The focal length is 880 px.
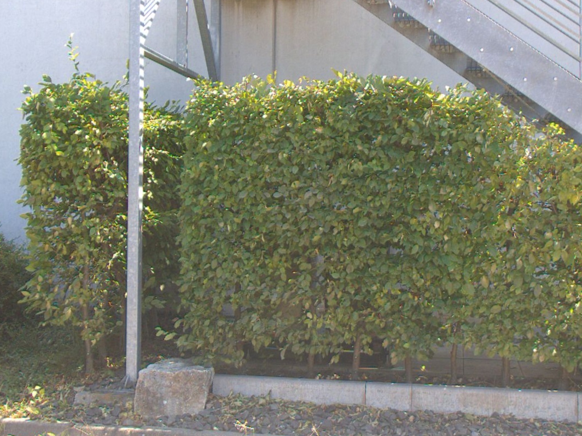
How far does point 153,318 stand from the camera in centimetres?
763

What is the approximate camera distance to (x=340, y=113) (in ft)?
18.1

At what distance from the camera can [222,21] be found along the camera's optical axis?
7913 millimetres

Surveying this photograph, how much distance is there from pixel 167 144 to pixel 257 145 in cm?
122

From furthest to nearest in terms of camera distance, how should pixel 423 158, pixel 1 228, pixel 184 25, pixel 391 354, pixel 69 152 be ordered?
pixel 1 228 → pixel 184 25 → pixel 391 354 → pixel 69 152 → pixel 423 158

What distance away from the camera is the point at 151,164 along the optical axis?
6.55 m

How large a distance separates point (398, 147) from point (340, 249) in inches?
32.1

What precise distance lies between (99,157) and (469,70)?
2.71m

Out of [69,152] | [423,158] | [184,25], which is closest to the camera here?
[423,158]

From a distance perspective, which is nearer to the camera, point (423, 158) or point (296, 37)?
point (423, 158)

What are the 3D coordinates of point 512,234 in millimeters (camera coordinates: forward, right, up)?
(5357, 1340, -92)

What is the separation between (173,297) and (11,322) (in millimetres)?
1313

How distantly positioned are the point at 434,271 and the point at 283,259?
0.95 m

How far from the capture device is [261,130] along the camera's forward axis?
5633mm

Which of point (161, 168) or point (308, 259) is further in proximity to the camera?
point (161, 168)

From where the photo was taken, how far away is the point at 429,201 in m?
5.40

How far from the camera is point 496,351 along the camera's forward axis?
18.0ft

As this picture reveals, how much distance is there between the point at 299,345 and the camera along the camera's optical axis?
5.89m

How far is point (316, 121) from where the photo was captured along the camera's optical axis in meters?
5.55

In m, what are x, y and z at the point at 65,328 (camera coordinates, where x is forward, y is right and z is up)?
(7.03, -1.79, -0.84)

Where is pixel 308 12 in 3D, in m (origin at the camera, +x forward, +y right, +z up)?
(7.93, 0.16, 1.77)

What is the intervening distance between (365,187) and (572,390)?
1822 millimetres

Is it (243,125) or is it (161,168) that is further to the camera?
(161,168)
